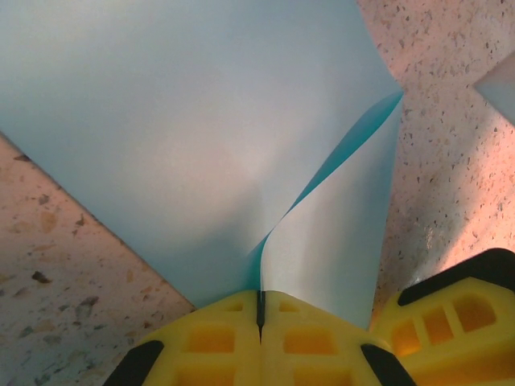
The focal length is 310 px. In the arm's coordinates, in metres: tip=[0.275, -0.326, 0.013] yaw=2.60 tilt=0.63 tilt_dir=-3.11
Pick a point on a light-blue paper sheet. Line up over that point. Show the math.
Light-blue paper sheet: at (222, 130)
Spot straight below the gripper: (256, 303)
Gap right in the picture ≈ -0.011 m
Gap up in the picture ≈ 0.052 m
Picture right, in the arm's axes = (cos(yaw), sin(yaw)) = (cos(2.60), sin(2.60)) = (-0.857, 0.516)
Picture up, in the arm's axes = (-sin(yaw), cos(yaw)) = (-0.516, -0.857)
Move = gap right × picture right + gap up × picture up = -0.011 × (-0.857, 0.516) + 0.052 × (-0.516, -0.857) = (-0.017, -0.050) m
New position = tip + move = (0.275, -0.326) + (-0.017, -0.050) = (0.258, -0.376) m
Length of the move = √((-0.017)² + (-0.050)²) = 0.053 m
Lined up before the move (within 0.02 m)? 0.053 ≥ 0.02, so no
